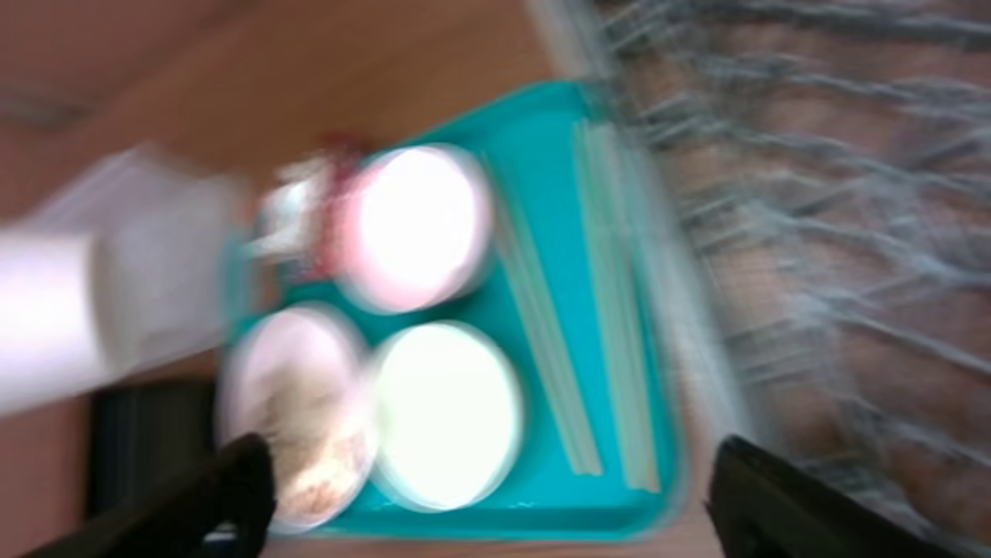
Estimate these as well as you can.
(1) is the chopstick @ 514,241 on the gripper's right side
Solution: yes
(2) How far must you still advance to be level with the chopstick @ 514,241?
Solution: 27.1 centimeters
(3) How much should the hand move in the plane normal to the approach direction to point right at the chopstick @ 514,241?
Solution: right by 1.5 centimeters, down by 5.7 centimeters
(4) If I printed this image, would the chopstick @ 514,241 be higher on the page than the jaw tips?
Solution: yes
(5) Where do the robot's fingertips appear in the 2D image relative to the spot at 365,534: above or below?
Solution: above
